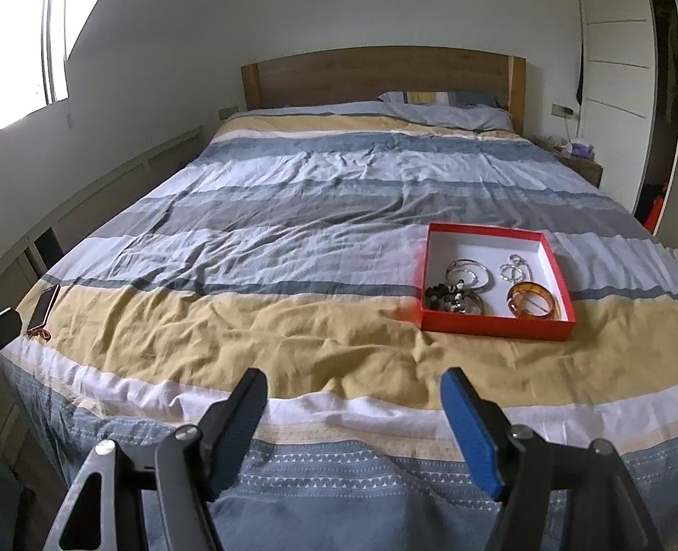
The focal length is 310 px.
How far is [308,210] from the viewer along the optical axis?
63.8 cm

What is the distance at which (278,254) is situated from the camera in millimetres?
512

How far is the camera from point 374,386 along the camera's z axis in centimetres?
29.3

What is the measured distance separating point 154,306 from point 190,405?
0.22 m

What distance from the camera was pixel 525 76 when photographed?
132.6cm

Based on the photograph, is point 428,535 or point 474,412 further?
point 428,535

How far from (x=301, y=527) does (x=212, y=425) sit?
0.17 metres

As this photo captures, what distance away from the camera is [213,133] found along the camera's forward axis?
202.0 centimetres

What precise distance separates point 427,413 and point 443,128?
150.2 centimetres

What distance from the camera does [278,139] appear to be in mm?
1322

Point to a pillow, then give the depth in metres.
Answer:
(467, 98), 1.467 metres

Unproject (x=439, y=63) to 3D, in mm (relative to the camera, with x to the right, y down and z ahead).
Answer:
(585, -1307, 1450)

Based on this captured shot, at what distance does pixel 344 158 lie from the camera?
981 millimetres

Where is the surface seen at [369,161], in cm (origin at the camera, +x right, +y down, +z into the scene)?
(9.4, -36.6, 92.6)

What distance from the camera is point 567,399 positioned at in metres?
0.23

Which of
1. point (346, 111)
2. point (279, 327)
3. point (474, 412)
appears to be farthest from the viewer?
point (346, 111)

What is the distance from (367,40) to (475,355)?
194.4cm

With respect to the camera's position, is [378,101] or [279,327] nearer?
[279,327]
